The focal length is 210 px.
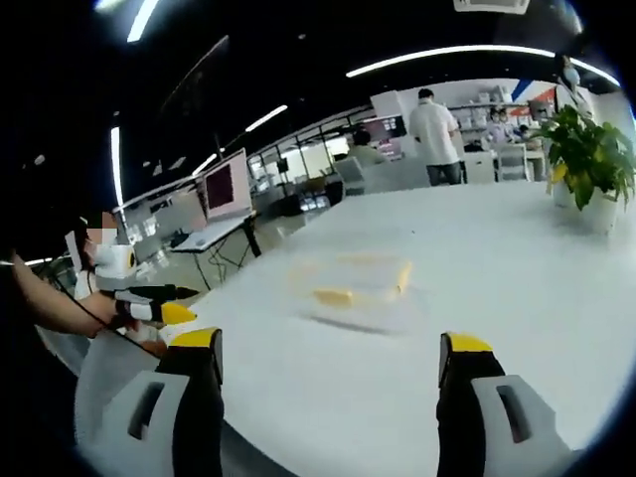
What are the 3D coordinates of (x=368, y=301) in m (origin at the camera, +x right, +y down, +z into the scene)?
(0.073, 0.104, 0.353)

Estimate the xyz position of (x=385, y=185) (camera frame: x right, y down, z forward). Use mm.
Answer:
(428, -411, 1452)

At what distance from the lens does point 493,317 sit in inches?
8.49

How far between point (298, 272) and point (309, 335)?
0.23m

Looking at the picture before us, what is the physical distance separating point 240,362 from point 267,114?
18.270 ft

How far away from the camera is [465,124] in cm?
380.9

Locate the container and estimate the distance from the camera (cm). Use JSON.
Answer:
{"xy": [361, 290], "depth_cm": 39.0}

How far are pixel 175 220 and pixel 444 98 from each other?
7253 mm

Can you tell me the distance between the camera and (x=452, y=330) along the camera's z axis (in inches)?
9.15

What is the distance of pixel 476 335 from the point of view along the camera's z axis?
207mm

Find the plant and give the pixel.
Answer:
[588,164]

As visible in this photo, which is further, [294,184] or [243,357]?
[294,184]

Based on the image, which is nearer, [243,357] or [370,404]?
[370,404]

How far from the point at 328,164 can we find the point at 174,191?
13.062 ft

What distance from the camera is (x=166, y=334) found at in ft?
1.27

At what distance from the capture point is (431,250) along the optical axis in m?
0.44

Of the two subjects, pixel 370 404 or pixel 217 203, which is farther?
pixel 217 203

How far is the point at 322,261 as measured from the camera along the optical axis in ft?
1.82

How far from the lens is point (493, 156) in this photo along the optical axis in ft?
6.87
